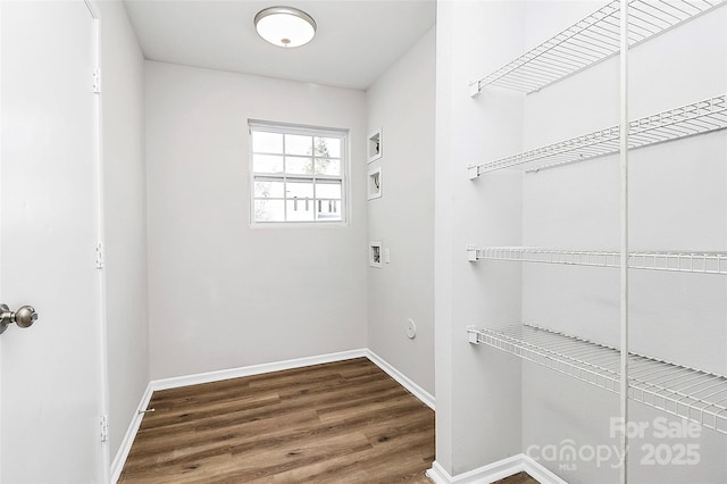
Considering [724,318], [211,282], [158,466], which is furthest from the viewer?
[211,282]

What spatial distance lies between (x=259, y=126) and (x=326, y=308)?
1732 millimetres

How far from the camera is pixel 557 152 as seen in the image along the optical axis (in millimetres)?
1276

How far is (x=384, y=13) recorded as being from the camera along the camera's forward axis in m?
2.17

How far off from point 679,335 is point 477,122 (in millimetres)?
1108

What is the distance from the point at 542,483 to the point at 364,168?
2.60 m

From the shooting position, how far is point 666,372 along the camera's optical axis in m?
1.17

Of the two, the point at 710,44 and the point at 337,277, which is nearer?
the point at 710,44

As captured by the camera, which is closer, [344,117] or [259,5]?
[259,5]

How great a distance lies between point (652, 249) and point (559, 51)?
910 millimetres

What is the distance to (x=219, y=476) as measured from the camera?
5.70ft

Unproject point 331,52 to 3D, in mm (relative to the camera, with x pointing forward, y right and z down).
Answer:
(2627, -241, -1405)

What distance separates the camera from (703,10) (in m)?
1.08

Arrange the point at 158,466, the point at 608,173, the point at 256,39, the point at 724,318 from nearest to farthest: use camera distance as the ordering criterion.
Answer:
the point at 724,318, the point at 608,173, the point at 158,466, the point at 256,39

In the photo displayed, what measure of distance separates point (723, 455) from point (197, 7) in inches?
122

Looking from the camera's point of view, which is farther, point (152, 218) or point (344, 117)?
point (344, 117)

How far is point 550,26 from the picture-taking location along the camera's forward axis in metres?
1.59

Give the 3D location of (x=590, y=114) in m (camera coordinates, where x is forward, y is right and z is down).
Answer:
(1.45, 0.93, -0.52)

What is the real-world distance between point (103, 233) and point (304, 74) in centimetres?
205

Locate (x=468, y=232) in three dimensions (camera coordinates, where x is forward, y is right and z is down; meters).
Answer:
(1.63, 0.48, -0.04)

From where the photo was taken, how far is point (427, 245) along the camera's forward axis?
8.11 feet

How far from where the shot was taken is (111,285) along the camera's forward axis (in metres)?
1.74

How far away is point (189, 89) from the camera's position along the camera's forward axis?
281 cm
